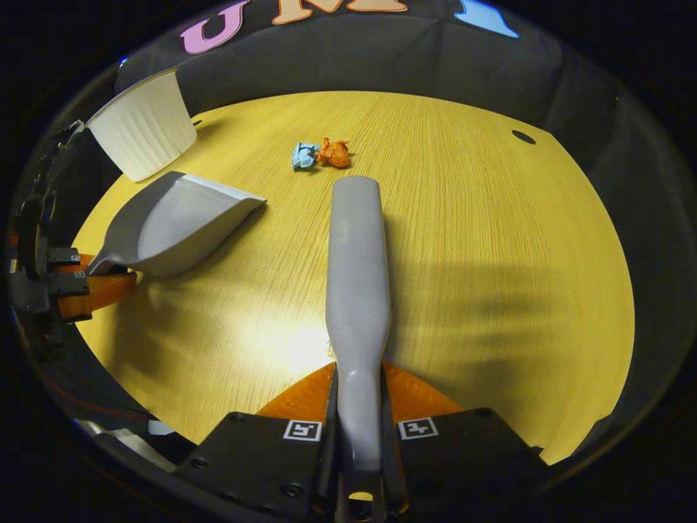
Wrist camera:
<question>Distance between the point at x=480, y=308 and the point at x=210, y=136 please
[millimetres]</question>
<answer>That's roughly 637 mm.</answer>
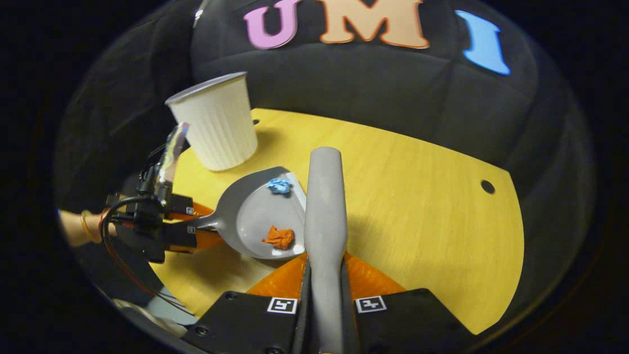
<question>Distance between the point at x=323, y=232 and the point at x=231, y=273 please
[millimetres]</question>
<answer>That's roughly 280 mm.</answer>
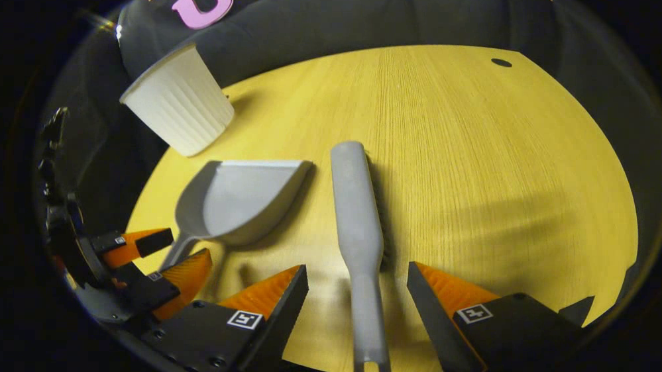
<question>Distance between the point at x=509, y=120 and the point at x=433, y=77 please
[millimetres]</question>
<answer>That's roughly 190 mm.</answer>
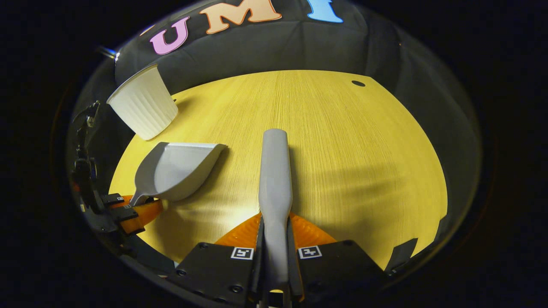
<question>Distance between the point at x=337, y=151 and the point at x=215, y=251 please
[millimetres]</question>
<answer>That's roughly 217 mm.</answer>
